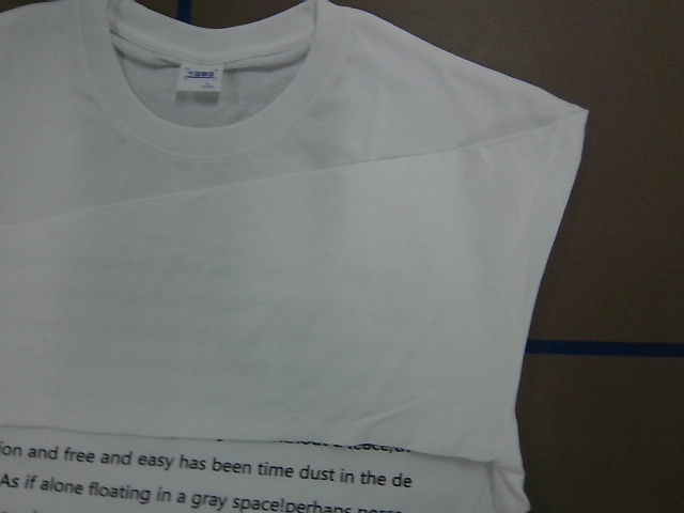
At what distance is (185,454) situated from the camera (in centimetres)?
33.5

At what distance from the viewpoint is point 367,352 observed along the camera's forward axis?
0.338 meters

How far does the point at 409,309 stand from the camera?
0.341 m

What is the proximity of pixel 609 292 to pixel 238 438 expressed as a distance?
0.284 meters

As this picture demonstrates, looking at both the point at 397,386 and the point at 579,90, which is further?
the point at 579,90

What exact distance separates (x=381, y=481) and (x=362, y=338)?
9.8 centimetres

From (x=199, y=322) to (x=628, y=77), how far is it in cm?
35.8

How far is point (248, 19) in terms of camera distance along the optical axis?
352 millimetres

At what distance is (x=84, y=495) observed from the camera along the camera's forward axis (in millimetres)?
332

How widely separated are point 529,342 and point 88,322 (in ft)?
1.022

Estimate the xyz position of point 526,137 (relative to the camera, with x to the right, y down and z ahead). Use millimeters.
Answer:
(131, -84, 353)

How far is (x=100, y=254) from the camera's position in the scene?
343 mm

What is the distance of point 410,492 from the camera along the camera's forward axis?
13.19 inches

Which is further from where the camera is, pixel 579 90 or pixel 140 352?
pixel 579 90

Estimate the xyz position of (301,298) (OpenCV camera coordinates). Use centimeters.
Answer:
(-2.8, 3.0, 33.7)

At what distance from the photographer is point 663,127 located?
1.194 feet

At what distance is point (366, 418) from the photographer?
337 millimetres

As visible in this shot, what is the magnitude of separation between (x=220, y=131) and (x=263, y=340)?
14.8 cm

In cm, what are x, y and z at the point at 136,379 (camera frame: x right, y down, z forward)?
(-14.2, 8.6, 33.8)

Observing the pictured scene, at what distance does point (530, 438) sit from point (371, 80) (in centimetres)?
28.0
